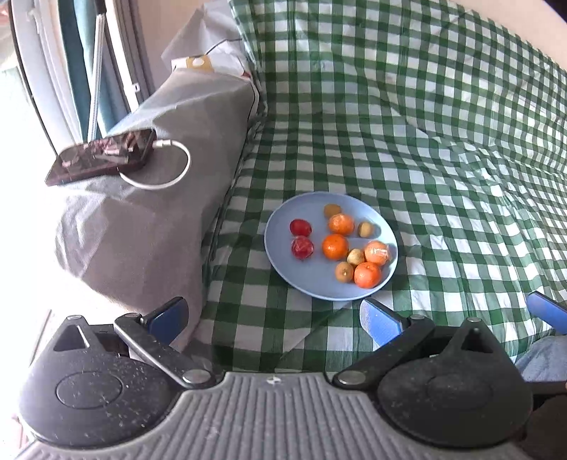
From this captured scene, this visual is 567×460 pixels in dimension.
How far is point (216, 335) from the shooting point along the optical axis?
0.300 meters

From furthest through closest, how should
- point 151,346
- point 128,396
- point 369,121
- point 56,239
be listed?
point 369,121 > point 56,239 > point 151,346 > point 128,396

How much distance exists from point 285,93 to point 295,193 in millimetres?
328

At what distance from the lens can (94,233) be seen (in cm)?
21.1

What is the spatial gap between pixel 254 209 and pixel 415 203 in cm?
30.7

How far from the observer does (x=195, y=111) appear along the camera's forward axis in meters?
0.358

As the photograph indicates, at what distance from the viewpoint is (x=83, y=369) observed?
0.050 metres

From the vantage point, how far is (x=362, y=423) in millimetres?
43

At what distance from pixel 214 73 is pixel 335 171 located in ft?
1.074

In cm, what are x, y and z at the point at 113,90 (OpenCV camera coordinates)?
(-52.5, -47.0, 63.4)

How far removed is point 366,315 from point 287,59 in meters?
0.652

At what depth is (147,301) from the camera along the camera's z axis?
227 mm

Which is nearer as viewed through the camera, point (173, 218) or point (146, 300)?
point (146, 300)

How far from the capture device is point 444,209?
0.449 meters

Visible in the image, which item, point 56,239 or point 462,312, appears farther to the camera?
point 462,312

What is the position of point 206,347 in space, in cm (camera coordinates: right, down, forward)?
(-8.5, 13.5, 29.2)

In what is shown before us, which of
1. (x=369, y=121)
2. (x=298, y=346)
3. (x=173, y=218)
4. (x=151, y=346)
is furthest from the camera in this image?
(x=369, y=121)

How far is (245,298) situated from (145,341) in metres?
0.262

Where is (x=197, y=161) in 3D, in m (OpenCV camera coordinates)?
(-0.105, -0.100, 0.331)

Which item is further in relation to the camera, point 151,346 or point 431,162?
point 431,162

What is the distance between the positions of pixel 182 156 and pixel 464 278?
0.452 meters

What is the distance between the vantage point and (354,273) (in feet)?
1.119

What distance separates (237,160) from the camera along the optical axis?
0.486m
